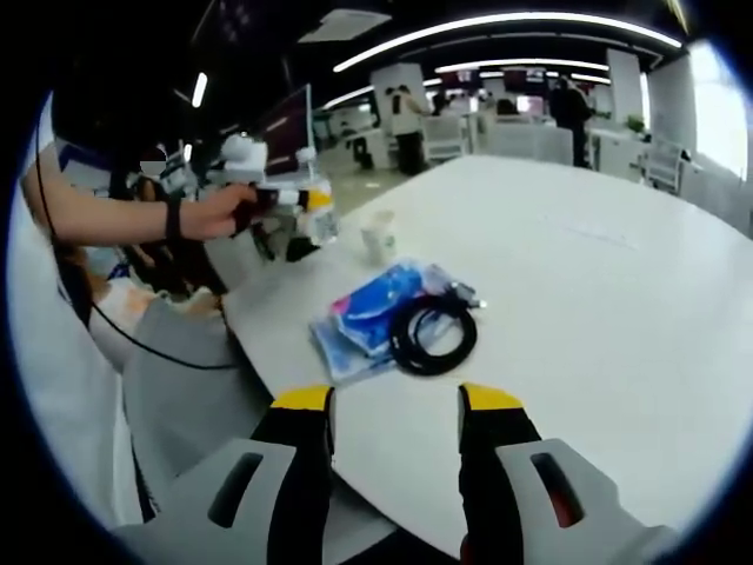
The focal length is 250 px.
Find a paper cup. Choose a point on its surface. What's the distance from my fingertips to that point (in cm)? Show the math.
Where the fingertips would meet: at (409, 377), depth ≈ 12.8 cm
Paper cup: at (378, 232), depth ≈ 40.3 cm
Forward = object depth − fingertip depth = 40.3 − 12.8 = 27.5 cm
Right of the fingertips ≈ -2.8 cm
Down from the fingertips ≈ -12.6 cm
Straight-line distance = √(forward² + right² + down²) = √(27.5² + (-2.8)² + (-12.6)²) = 30.4 cm
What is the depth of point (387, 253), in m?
0.43
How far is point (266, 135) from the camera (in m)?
0.66
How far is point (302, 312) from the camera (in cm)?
39.4
